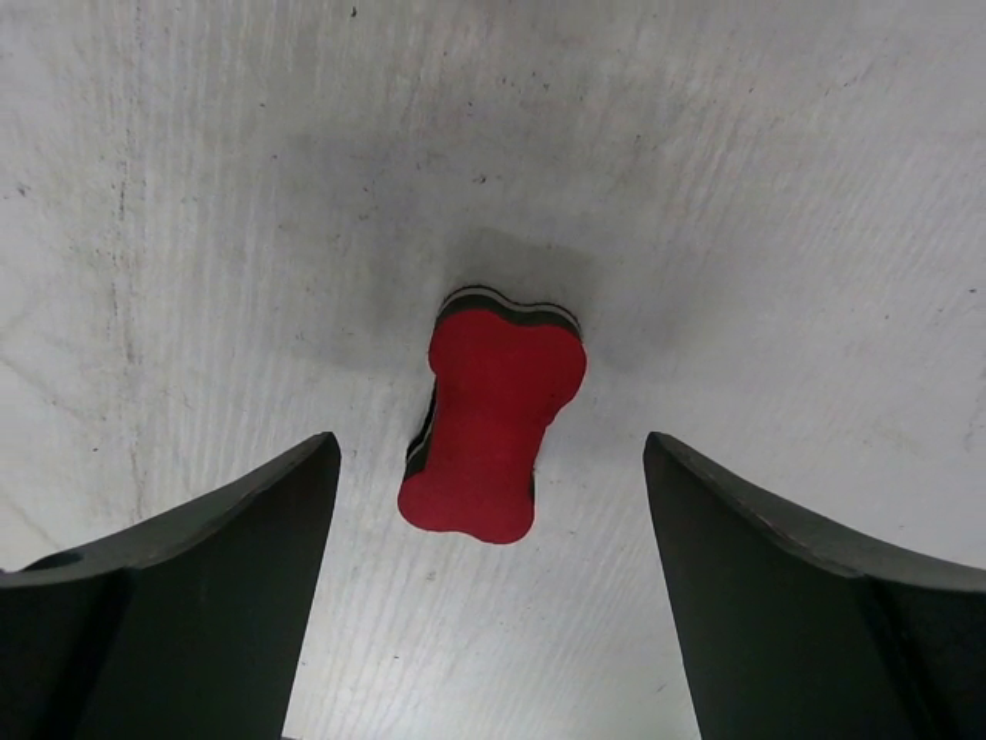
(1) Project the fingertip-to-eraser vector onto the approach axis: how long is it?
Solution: 1.0 cm.
